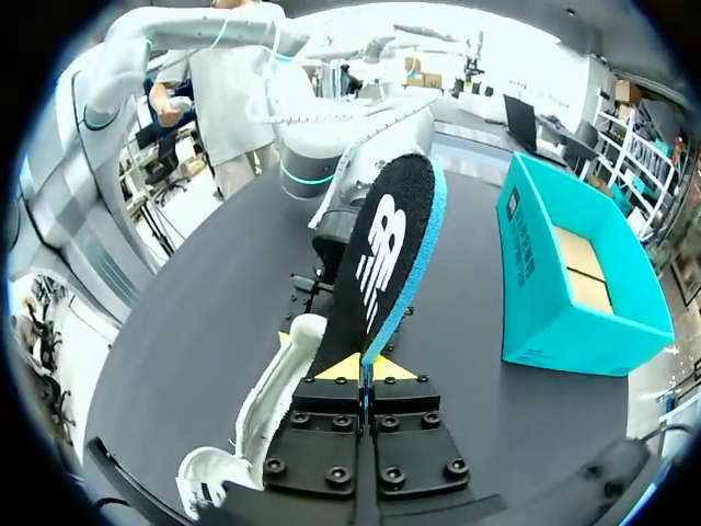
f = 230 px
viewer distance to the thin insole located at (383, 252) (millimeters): 100
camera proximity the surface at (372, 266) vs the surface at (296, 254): surface at (372, 266)
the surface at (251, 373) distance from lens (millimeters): 244
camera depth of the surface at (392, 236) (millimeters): 97
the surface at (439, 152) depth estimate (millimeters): 679
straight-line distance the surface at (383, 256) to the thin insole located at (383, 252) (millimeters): 2
